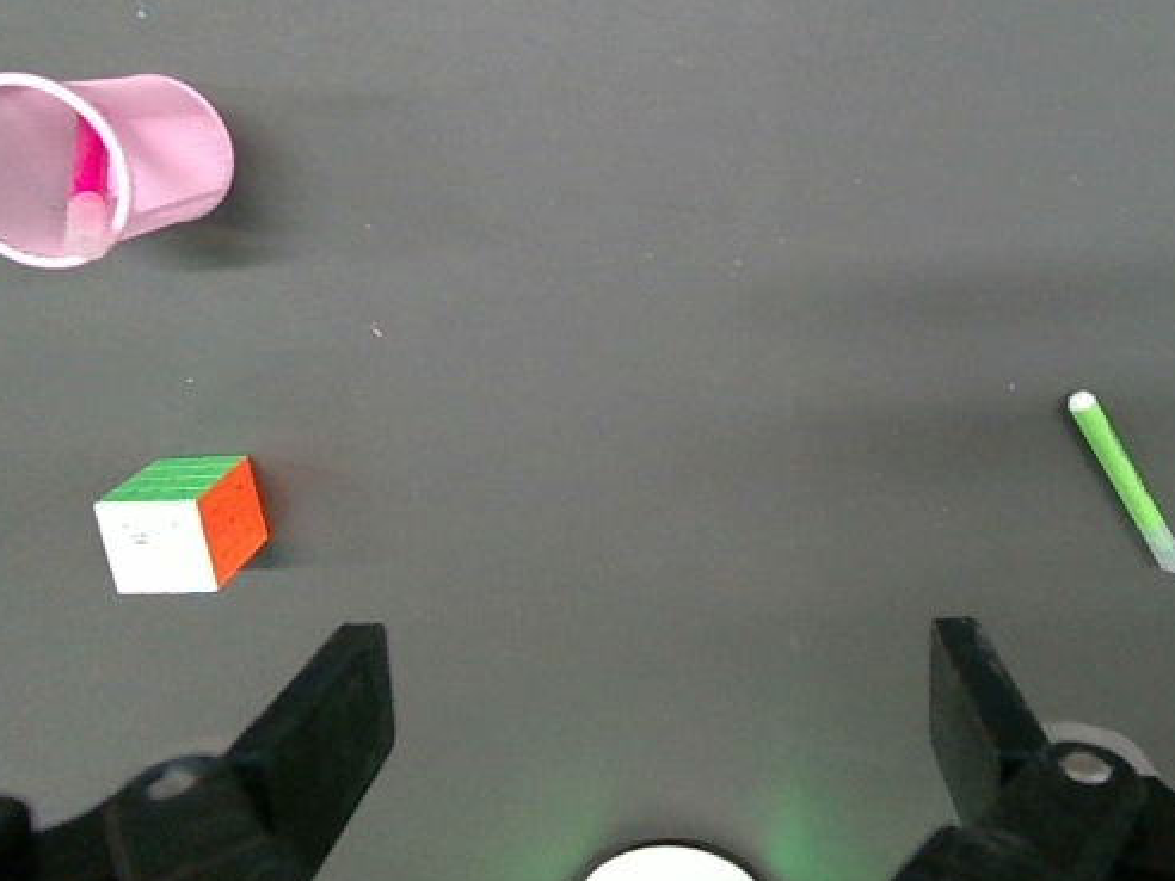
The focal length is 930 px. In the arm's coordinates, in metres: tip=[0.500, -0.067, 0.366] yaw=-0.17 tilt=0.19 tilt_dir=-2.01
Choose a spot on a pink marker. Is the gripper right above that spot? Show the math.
Pink marker: at (89, 235)
Where the gripper would land: (736, 264)
Gap right in the picture: about -0.314 m
Gap up in the picture: about 0.033 m
Picture right, in the arm's axes = (cos(yaw), sin(yaw)) = (cos(-0.17), sin(-0.17)) = (0.986, -0.169)
Picture up, in the arm's axes = (-sin(yaw), cos(yaw)) = (0.169, 0.986)
Move = gap right * picture right + gap up * picture up = -0.314 * (0.986, -0.169) + 0.033 * (0.169, 0.986) = (-0.304, 0.086) m
Target = tip + move = (0.500, -0.067) + (-0.304, 0.086) = (0.196, 0.019) m
Distance to move = sqrt((-0.304)^2 + 0.086^2) = 0.316 m
Lined up (within 0.02 m)? 0.316 >= 0.02, so no
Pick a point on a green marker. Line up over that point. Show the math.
Green marker: at (1087, 414)
Where the gripper would land: (736, 264)
Gap right in the picture: about 0.201 m
Gap up in the picture: about -0.087 m
Picture right, in the arm's axes = (cos(yaw), sin(yaw)) = (cos(-0.17), sin(-0.17)) = (0.986, -0.169)
Picture up, in the arm's axes = (-sin(yaw), cos(yaw)) = (0.169, 0.986)
Move = gap right * picture right + gap up * picture up = 0.201 * (0.986, -0.169) + (-0.087) * (0.169, 0.986) = (0.183, -0.120) m
Target = tip + move = (0.500, -0.067) + (0.183, -0.120) = (0.683, -0.187) m
Distance to move = sqrt(0.183^2 + (-0.120)^2) = 0.219 m
Lined up before the move (within 0.02 m)? 0.219 >= 0.02, so no
